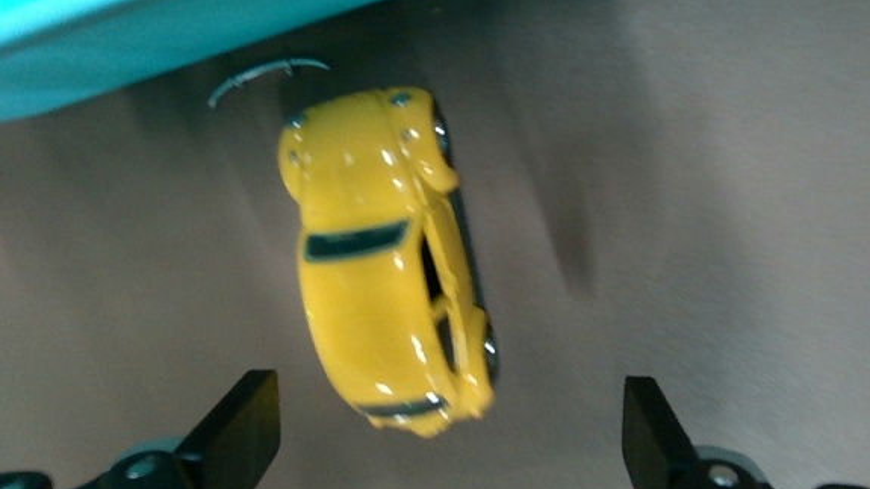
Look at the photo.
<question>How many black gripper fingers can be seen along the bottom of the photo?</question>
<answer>There are two black gripper fingers.</answer>
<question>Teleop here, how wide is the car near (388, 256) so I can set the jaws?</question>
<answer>about 49 millimetres</answer>
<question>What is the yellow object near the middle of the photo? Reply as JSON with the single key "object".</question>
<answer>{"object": "toy car"}</answer>
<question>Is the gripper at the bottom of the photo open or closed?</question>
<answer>Wide open</answer>
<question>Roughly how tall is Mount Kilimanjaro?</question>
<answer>About 5,895 metres</answer>
